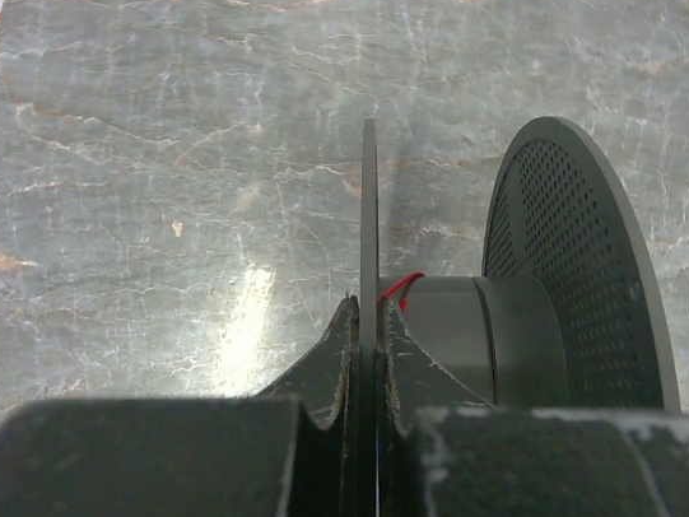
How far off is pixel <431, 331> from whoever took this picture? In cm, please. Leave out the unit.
17.5

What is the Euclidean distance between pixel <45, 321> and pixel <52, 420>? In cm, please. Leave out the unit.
35.1

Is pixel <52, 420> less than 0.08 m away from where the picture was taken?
Yep.

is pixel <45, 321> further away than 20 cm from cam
Yep.

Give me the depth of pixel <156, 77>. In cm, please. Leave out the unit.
33.7

